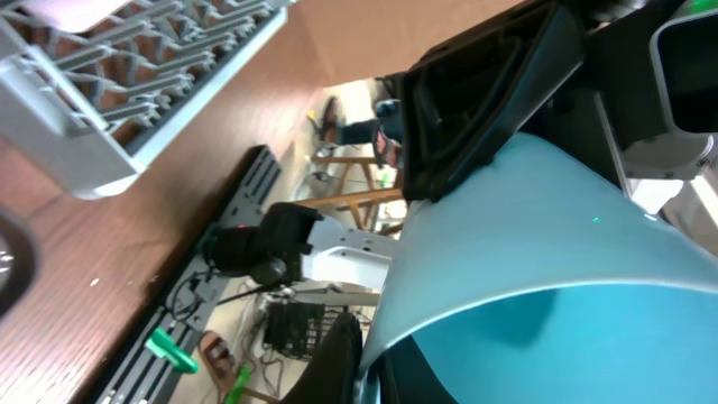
<question>What's the spatial distance between the spot at column 84, row 36 and the spot at column 528, row 75, in inches? Return JSON.</question>
<answer>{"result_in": 16.8}</answer>
<question>Is the separation between the spot at column 370, row 47 and the camera under 22 in? Return JSON.</question>
<answer>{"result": false}</answer>
<question>Camera distance of the spot at column 482, row 363, in inches? Return JSON.</question>
<answer>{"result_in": 4.6}</answer>
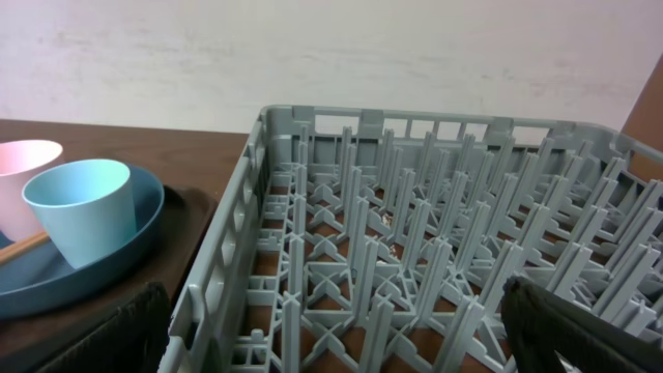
<question>What's the spatial distance between the spot at column 289, row 61 and the spot at column 60, row 75, in inches? Return JSON.</question>
<answer>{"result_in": 15.4}</answer>
<question>Is the separation between the spot at column 60, row 75 and the camera under 10 in? Return JSON.</question>
<answer>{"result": false}</answer>
<question>Camera distance of the spot at column 295, row 55, in inches? Return JSON.</question>
<answer>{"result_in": 21.6}</answer>
